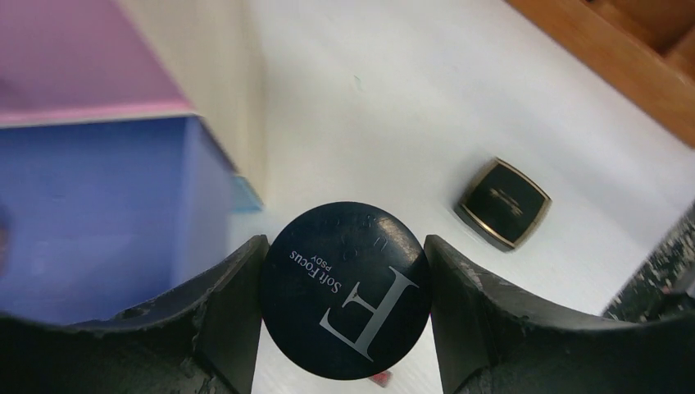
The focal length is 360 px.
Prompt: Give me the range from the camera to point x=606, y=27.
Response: I'd estimate 339 millimetres.

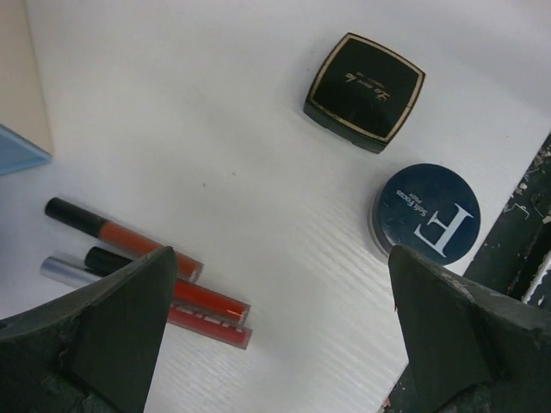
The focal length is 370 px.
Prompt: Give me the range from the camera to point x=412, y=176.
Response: I'd estimate 225 millimetres.

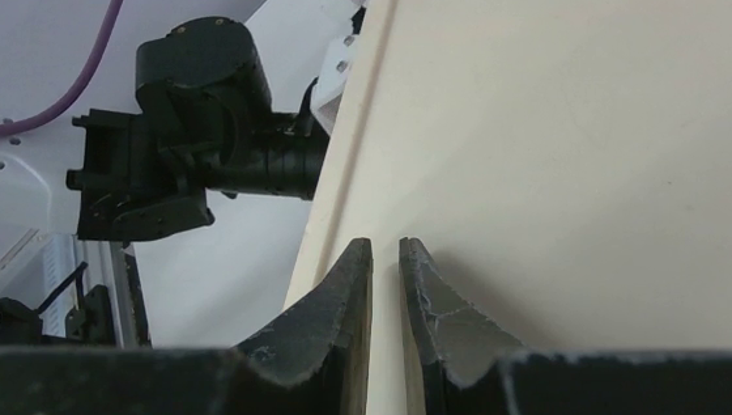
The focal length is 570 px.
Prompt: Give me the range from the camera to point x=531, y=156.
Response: I'd estimate 147 millimetres.

